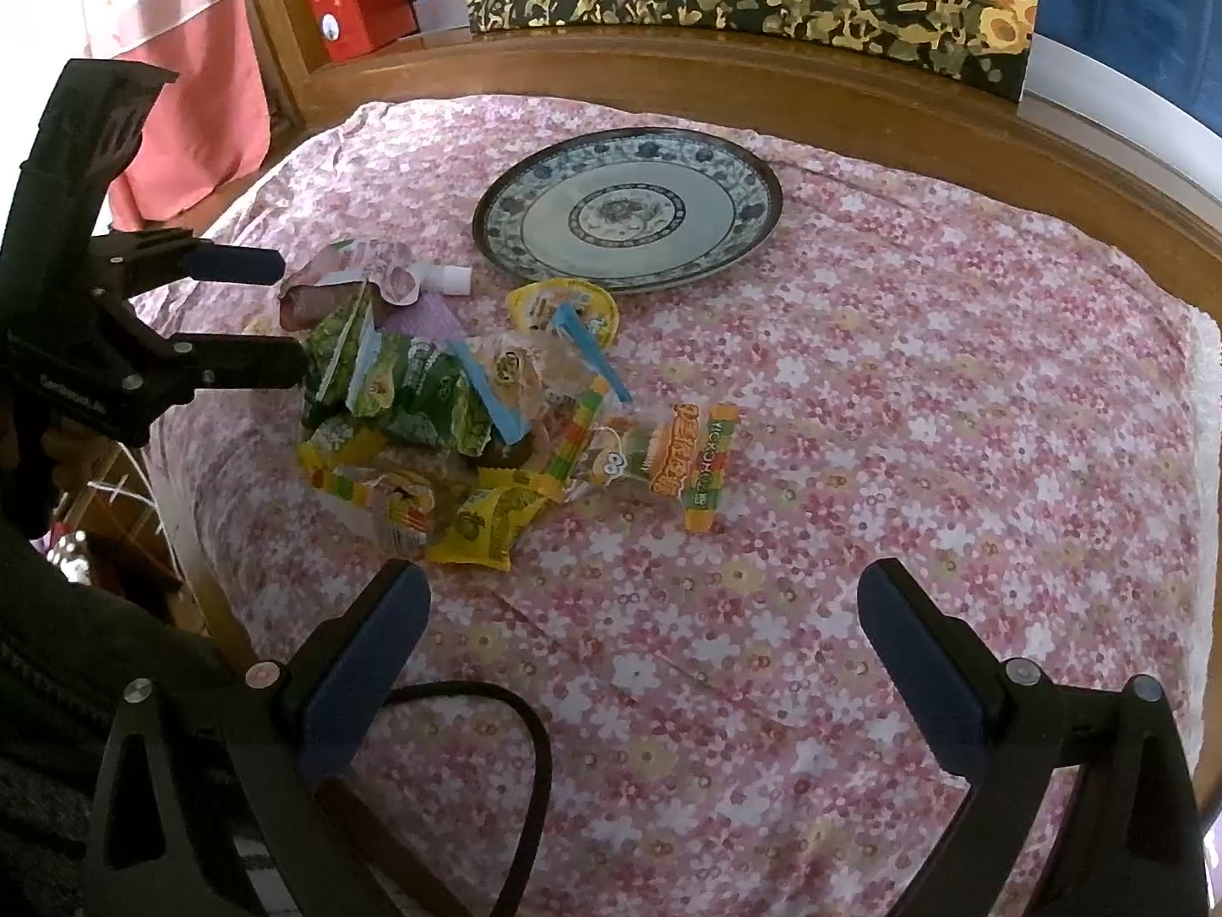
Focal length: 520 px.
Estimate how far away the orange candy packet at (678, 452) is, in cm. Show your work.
True span ≈ 4.9 cm
Edges: (605, 420), (725, 474)
Apparent span = √((725 − 605)² + (474 − 420)²) = 132 px
Distance from the camera = focal length × true span / apparent span = 520 × 4.9 / 132 = 19.3 cm
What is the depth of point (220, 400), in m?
0.217
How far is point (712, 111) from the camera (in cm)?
31.3
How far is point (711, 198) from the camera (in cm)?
29.2
